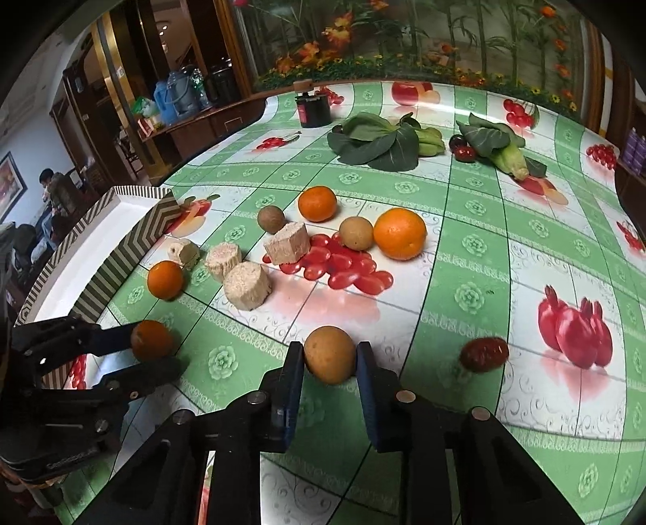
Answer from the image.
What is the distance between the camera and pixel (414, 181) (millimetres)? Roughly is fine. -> 217
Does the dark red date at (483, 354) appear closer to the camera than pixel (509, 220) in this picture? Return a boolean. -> True
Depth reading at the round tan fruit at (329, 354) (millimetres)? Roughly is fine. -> 109
